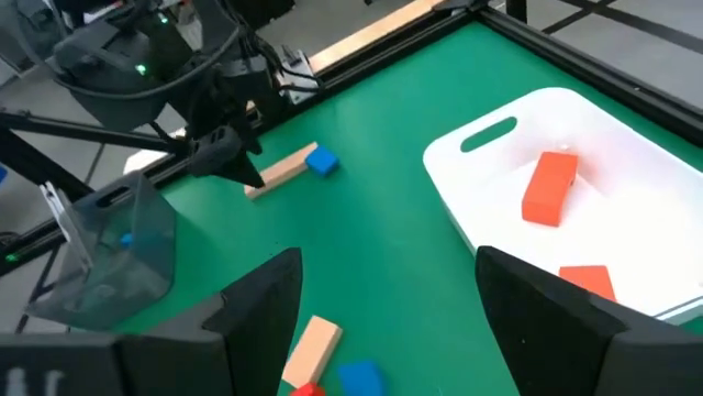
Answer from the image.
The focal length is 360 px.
- measured depth of the point at 167,264: 45 centimeters
- depth to the point at 326,252: 39 centimeters
- the point at 274,228 distance from viewpoint: 44 centimeters
- depth at the point at 177,179: 60 centimeters
- less depth (the point at 96,162 vs the point at 60,179): The point at 60,179
- the point at 313,178 depth value: 47 centimeters
- real distance the point at 167,264 to the point at 274,228: 15 centimeters
